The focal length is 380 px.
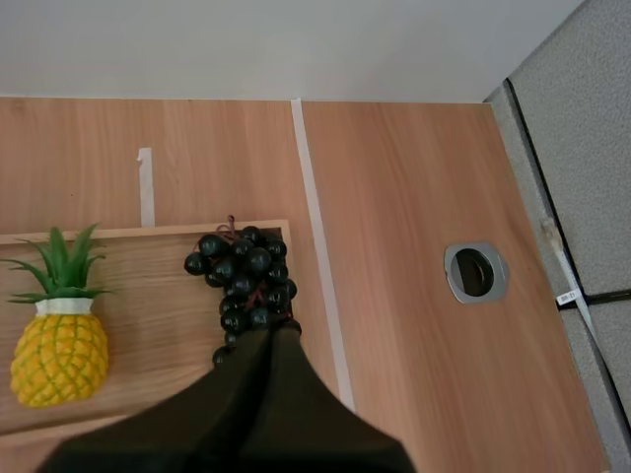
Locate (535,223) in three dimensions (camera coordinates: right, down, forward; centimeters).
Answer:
(26.1, -2.1, 45.6)

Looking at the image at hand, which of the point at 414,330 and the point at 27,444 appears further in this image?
the point at 414,330

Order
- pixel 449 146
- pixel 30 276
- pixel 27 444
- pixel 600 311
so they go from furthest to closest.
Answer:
pixel 449 146 → pixel 600 311 → pixel 30 276 → pixel 27 444

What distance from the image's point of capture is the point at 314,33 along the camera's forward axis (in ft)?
1.148

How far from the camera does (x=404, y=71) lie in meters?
0.421

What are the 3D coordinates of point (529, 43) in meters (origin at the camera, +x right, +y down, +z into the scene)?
(0.229, -0.213, 0.409)

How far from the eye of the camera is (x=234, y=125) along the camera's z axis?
41.2 centimetres

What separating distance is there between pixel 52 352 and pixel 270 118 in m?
0.299

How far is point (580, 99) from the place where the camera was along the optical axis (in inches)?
15.15

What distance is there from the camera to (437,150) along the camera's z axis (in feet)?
1.521

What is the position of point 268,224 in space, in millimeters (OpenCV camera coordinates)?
(-47, -16, 363)

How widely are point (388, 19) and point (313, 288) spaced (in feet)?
0.856

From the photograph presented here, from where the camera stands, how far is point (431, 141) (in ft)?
1.527

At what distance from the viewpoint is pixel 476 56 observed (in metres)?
0.414

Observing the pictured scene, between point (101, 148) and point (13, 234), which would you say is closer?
point (13, 234)

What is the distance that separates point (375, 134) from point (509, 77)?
188 millimetres

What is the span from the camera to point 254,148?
0.409m

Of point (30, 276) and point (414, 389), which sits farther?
point (414, 389)

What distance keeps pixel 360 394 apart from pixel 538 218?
0.296 meters

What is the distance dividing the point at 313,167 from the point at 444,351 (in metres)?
0.238

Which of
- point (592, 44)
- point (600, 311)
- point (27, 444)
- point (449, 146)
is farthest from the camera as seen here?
point (449, 146)

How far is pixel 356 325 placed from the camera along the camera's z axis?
1.239 ft

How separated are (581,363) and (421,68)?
1.210ft
